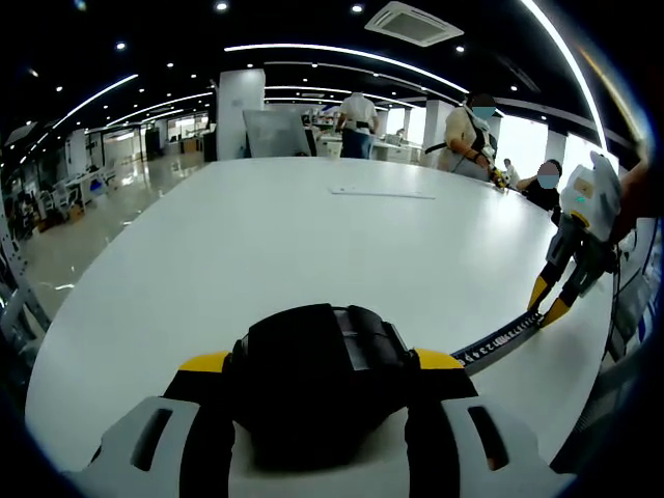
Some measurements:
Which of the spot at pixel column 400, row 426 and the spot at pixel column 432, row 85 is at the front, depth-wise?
The spot at pixel column 400, row 426.
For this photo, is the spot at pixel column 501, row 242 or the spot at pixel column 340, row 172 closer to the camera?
The spot at pixel column 501, row 242.
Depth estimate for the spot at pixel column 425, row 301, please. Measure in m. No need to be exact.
0.22 m.
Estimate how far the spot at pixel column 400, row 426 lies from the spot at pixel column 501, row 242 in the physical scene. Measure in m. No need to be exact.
0.45 m.
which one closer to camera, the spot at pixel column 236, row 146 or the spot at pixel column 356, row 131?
The spot at pixel column 356, row 131.
